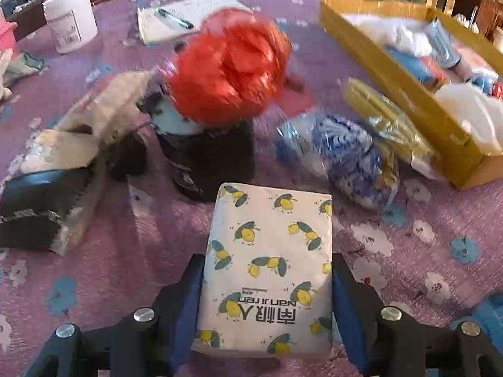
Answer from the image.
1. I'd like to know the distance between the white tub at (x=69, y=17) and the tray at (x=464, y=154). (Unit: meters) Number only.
0.540
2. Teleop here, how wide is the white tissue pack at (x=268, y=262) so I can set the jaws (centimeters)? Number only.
5.0
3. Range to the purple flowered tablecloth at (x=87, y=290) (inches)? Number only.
5.2
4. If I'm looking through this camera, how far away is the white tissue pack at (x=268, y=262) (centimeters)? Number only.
10.6
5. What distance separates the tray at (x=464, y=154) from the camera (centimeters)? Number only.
15.7
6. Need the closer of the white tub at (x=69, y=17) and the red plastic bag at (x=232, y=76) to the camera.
red plastic bag
